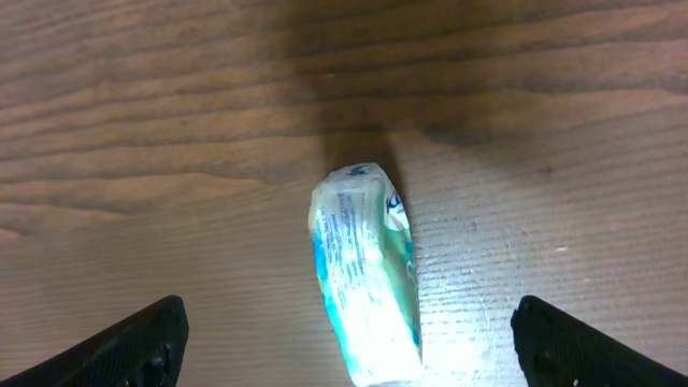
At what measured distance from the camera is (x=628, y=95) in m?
0.135

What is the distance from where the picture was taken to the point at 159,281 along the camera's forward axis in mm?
194

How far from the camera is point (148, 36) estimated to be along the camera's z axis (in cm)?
16.8

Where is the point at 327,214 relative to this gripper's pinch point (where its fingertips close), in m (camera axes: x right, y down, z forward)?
(-0.006, -0.027, 0.020)

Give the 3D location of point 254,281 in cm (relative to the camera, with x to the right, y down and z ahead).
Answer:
(-4.8, 4.6, 18.2)

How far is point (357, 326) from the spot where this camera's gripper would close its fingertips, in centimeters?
2.8

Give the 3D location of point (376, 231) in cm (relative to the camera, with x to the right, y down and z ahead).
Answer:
(1.0, 1.3, 11.7)

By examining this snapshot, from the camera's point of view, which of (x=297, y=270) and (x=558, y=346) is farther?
(x=297, y=270)

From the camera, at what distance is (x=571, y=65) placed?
0.137 m

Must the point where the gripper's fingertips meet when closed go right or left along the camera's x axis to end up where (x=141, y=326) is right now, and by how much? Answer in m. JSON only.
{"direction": "left", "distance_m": 0.044}

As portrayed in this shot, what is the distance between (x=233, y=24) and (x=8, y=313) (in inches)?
9.20

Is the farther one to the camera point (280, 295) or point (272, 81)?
point (280, 295)

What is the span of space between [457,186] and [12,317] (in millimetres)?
283

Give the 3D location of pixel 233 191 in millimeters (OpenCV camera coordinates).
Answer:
(-57, -1, 175)

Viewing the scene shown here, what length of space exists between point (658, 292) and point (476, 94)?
115 millimetres

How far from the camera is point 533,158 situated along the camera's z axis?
146 millimetres

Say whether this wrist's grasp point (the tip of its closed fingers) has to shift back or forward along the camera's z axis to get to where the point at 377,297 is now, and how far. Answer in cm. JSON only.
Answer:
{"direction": "forward", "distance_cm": 2.3}

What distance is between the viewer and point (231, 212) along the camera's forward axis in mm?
177

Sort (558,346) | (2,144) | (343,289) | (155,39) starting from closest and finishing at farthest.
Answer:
(558,346) < (343,289) < (155,39) < (2,144)

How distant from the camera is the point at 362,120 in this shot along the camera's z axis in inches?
6.15

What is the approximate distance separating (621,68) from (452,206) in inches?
3.30

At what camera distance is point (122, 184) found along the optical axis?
0.186 meters

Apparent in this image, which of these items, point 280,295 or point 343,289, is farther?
point 280,295

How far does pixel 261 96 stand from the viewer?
163 millimetres

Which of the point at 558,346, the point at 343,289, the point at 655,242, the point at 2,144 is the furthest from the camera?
the point at 2,144

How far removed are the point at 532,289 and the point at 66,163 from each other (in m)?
0.249

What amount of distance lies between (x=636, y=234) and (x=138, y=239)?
241mm
